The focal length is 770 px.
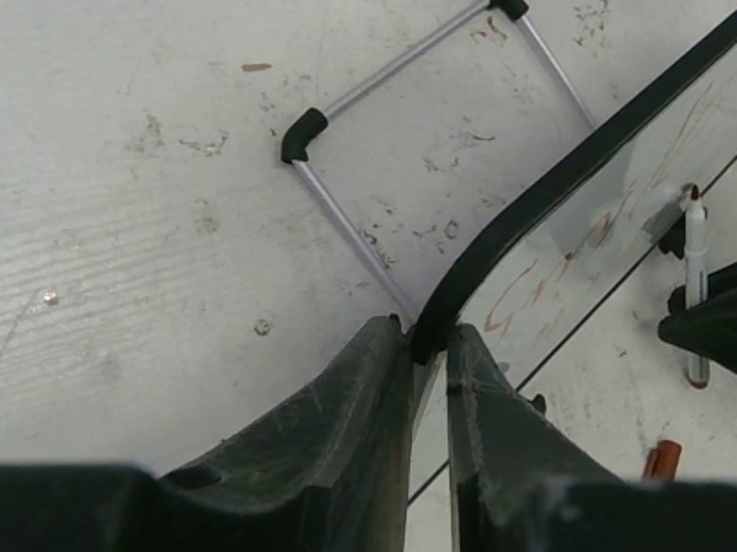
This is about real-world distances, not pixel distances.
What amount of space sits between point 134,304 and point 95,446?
5.3 centimetres

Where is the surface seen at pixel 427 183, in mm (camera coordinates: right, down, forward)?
(28, -43, 354)

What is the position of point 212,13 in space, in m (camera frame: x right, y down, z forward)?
(-0.064, -0.110, 0.324)

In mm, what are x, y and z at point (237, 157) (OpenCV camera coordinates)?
(-53, -49, 322)

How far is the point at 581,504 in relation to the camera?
0.032 metres

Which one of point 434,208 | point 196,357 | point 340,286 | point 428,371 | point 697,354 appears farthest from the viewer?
point 697,354

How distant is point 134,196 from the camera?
30.4 centimetres

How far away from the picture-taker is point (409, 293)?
34.4cm

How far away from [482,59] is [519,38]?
28 millimetres

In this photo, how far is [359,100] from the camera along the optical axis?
0.346 m

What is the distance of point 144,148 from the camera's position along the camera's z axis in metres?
0.308

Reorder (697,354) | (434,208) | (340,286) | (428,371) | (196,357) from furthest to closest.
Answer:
(697,354) → (434,208) → (340,286) → (196,357) → (428,371)

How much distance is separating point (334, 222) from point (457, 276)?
210 millimetres

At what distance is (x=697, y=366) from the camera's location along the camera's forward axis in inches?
15.52

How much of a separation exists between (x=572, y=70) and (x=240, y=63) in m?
0.178

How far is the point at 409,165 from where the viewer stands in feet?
1.154

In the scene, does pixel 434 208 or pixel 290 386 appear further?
pixel 434 208

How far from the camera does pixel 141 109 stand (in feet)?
1.013

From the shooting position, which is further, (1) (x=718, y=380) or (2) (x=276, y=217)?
(1) (x=718, y=380)

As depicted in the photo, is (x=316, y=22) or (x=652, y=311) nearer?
(x=316, y=22)

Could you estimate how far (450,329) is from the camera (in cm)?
13.3

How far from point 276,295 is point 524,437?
24.1cm

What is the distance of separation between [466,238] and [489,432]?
0.903 ft
